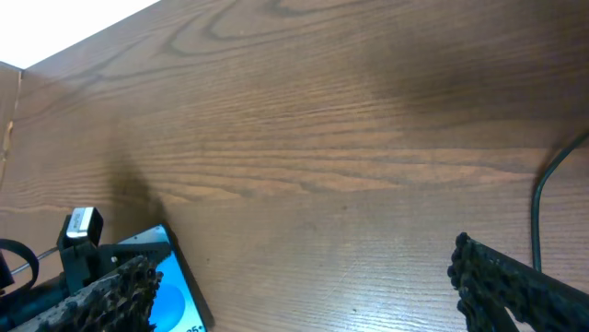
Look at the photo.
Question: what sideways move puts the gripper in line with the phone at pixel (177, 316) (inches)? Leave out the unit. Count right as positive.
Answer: -5.4

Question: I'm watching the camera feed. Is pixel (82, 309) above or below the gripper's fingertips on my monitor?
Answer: below

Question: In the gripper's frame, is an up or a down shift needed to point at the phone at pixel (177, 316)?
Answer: down

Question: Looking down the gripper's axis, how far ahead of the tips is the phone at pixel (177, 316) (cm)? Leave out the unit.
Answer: 17.4

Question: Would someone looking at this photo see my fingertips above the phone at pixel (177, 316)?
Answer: yes

